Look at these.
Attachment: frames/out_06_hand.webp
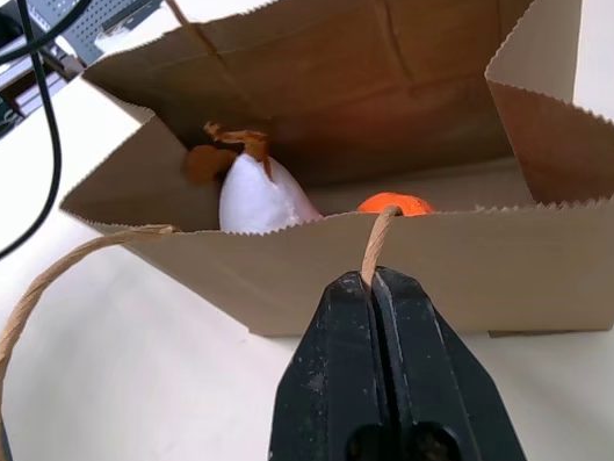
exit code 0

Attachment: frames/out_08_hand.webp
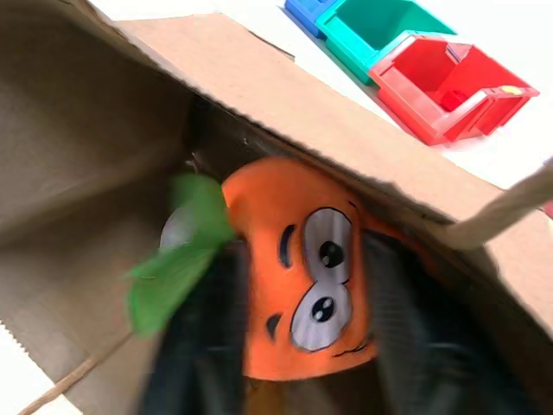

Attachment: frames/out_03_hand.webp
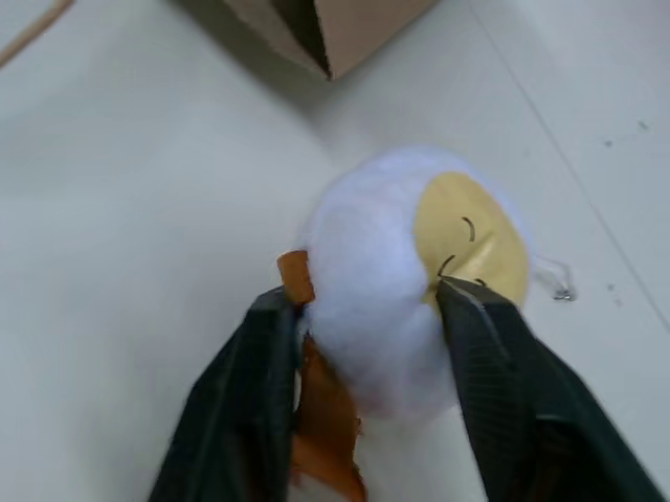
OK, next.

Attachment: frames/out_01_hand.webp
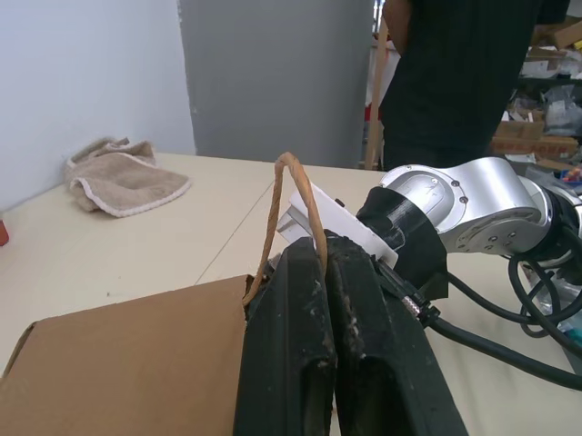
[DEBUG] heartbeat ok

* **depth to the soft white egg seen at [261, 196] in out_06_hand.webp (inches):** 10.1
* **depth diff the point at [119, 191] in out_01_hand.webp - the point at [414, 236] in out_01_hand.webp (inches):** 14.9
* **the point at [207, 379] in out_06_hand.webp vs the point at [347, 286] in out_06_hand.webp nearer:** point at [347, 286] in out_06_hand.webp
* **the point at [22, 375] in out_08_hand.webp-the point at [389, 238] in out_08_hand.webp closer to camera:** point at [389, 238] in out_08_hand.webp
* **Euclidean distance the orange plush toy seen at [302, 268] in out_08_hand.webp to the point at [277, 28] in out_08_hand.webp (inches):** 17.3
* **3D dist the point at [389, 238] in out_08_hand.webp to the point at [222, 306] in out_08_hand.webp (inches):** 1.8
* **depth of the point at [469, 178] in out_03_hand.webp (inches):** 4.6
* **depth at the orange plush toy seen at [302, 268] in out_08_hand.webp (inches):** 3.8
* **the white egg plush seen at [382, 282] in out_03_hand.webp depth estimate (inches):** 3.4
